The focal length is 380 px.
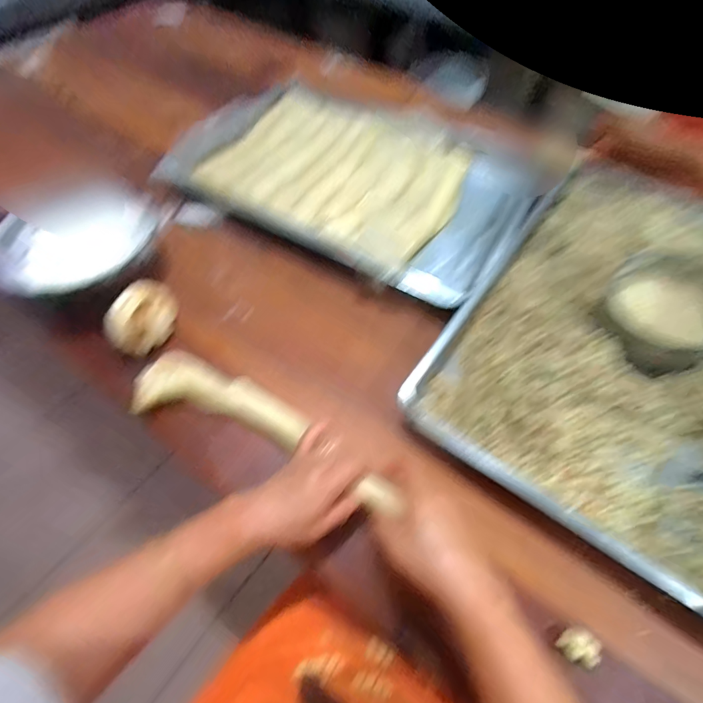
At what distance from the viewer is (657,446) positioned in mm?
466

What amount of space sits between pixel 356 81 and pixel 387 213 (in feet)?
3.05

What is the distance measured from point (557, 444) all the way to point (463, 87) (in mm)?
1625

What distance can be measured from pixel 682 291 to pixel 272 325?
0.55 meters

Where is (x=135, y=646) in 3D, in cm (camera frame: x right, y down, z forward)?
(-18.1, 24.8, 32.3)

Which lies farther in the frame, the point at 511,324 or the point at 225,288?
the point at 225,288

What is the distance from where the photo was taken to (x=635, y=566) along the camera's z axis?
0.38 meters

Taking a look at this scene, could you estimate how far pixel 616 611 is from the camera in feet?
1.28

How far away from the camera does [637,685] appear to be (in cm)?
36.7

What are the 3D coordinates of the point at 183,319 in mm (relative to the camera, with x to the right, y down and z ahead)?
(-258, -48, 589)

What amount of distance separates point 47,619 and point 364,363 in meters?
0.40

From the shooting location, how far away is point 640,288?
0.50 metres

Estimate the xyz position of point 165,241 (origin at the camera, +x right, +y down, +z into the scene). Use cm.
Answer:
(-32.7, -19.2, 67.5)

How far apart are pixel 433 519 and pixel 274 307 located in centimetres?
38.3

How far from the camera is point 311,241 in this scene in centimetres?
63.0

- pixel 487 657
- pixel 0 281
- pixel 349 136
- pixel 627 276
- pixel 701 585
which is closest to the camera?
pixel 487 657

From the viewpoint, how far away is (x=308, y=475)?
389 mm

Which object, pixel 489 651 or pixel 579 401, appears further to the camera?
pixel 579 401

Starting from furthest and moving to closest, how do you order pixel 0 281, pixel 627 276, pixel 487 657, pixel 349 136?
1. pixel 349 136
2. pixel 0 281
3. pixel 627 276
4. pixel 487 657

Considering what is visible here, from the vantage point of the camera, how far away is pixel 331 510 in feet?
1.27

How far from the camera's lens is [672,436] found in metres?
0.47

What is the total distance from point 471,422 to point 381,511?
0.534ft

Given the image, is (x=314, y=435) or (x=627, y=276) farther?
(x=627, y=276)
